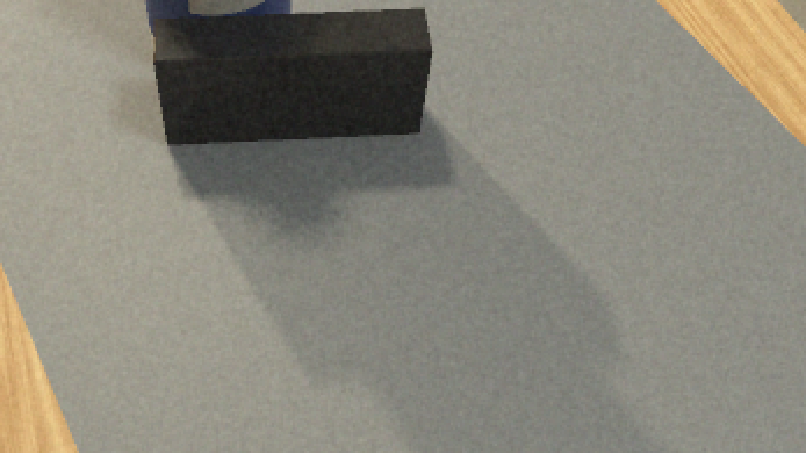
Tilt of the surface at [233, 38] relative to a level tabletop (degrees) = 0
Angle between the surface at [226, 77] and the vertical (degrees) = 0
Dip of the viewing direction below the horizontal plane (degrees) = 58
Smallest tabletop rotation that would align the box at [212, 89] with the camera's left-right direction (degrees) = 7
